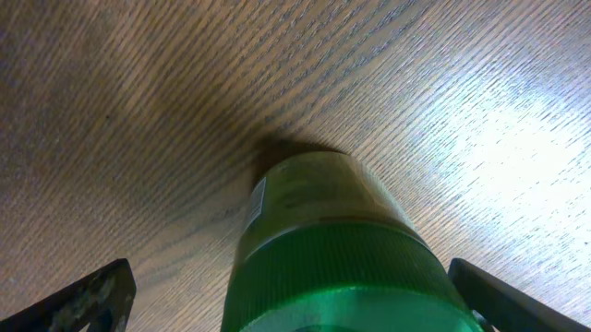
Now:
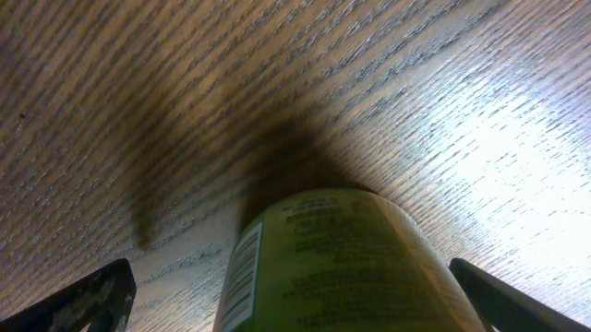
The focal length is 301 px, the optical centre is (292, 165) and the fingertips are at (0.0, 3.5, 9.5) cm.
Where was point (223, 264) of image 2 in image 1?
[242, 217]
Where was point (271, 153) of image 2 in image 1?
[271, 132]
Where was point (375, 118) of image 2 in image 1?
[339, 102]
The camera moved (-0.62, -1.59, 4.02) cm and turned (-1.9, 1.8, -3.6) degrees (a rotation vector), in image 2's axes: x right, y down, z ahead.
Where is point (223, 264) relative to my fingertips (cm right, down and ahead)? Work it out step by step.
Match in image 1: (242, 217)
Lens distortion: small
Corrected for the turn = (242, 217) rotated by (1.9, -1.8, 3.6) degrees = (230, 204)
Shift in y = 204 - 264 = -60 px
Pixels from centre = 204 - 165 = 39 px
Depth = (focal length × move down - pixels from centre × move ahead) / shift = (301 × (-1.59) - 39 × 4.02) / (-60) = (-478.59 - 156.78) / (-60) = -635.37 / (-60) = 10.6 cm
Right of the camera = (x - centre x) × depth / focal length = (223 - 292) × 10.6 / 301 = -2.4 cm
Down from the camera = (y - centre y) × depth / focal length = (264 - 165) × 10.6 / 301 = 3.5 cm
From the fingertips = (right, down, depth) - fingertips = (-2.4, 3.5, 10.6) - (0.0, 3.5, 9.5) = (-2.4, 0.0, 1.1) cm
Is that point where the fingertips would close? maybe
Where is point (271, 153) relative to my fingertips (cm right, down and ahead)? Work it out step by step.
Match in image 1: (271, 132)
Lens distortion: small
Corrected for the turn = (271, 132) rotated by (1.9, -1.8, 3.6) degrees = (264, 120)
Shift in y = 120 - 153 = -33 px
Pixels from centre = 120 - 165 = -45 px
Depth = (focal length × move down - pixels from centre × move ahead) / shift = (301 × (-1.59) - (-45) × 4.02) / (-33) = (-478.59 - (-180.9)) / (-33) = -297.69 / (-33) = 9.0 cm
Right of the camera = (x - centre x) × depth / focal length = (271 - 292) × 9.0 / 301 = -0.6 cm
Down from the camera = (y - centre y) × depth / focal length = (153 - 165) × 9.0 / 301 = -0.4 cm
From the fingertips = (right, down, depth) - fingertips = (-0.6, -0.4, 9.0) - (0.0, 3.5, 9.5) = (-0.6, -3.9, -0.5) cm
Is that point where the fingertips would close? no
